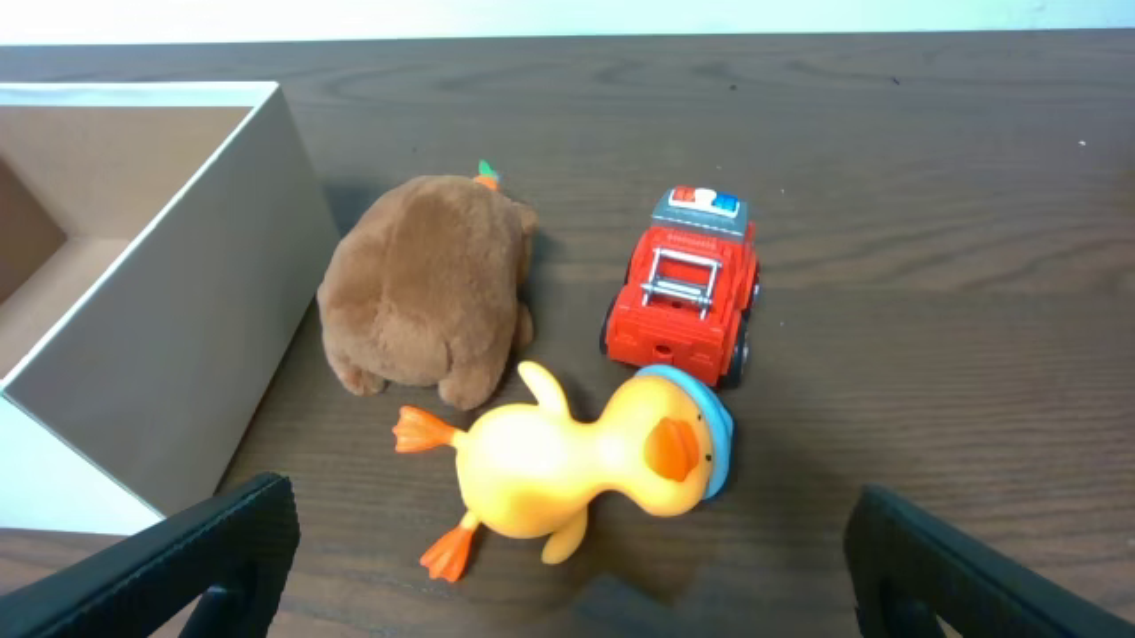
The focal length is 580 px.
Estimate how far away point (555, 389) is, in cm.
21.8
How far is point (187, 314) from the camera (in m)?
0.220
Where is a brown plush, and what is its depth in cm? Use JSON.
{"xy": [422, 316], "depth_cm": 23.1}
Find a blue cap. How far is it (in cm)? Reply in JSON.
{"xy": [719, 422], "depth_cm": 21.1}
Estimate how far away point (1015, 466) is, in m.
0.237
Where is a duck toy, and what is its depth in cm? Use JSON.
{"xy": [541, 459], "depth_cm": 20.2}
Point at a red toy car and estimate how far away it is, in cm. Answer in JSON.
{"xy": [676, 325], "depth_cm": 23.2}
